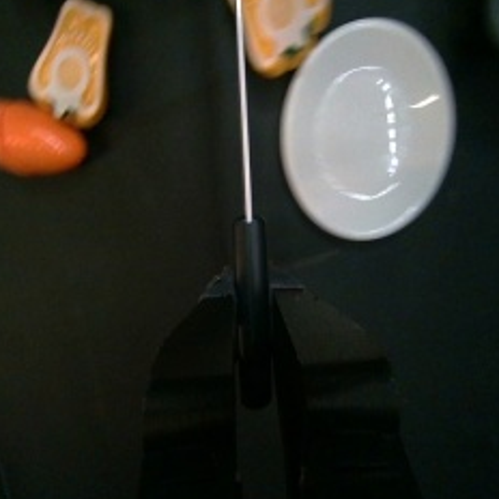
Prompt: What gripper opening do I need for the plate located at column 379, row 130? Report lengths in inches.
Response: approx. 4.2 inches

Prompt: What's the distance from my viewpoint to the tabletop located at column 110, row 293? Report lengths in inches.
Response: approx. 10.1 inches

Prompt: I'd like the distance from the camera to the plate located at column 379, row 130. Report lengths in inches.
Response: approx. 8.4 inches

